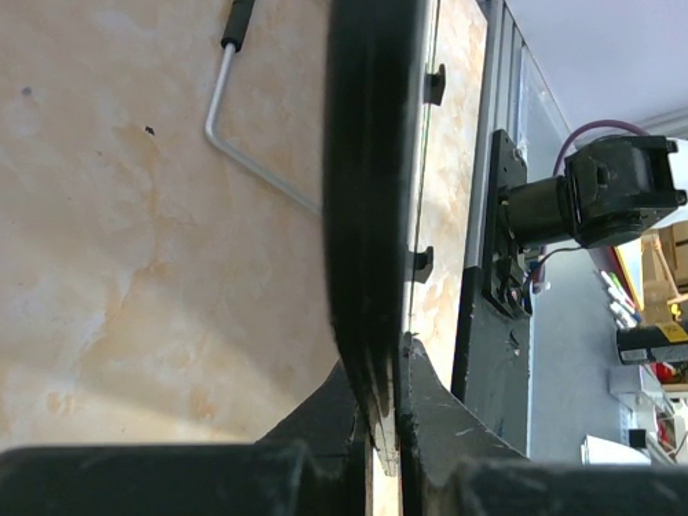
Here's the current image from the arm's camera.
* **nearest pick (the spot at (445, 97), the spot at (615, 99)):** the spot at (445, 97)
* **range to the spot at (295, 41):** 33 cm
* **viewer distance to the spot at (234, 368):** 25 cm
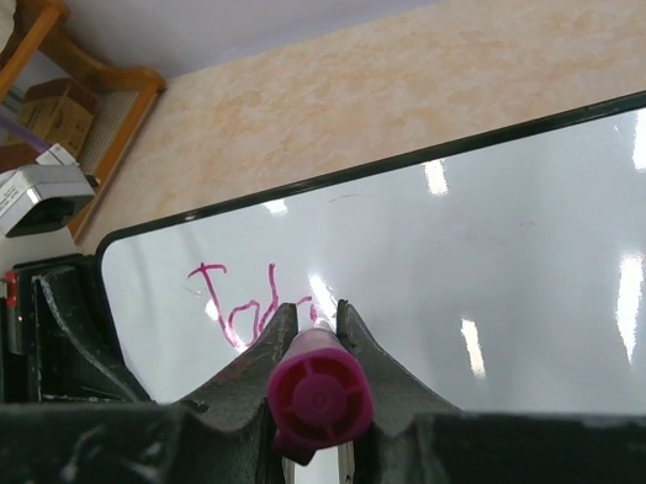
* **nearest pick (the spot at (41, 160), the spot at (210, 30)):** the spot at (41, 160)
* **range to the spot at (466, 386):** 20 cm
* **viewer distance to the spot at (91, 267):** 29 cm
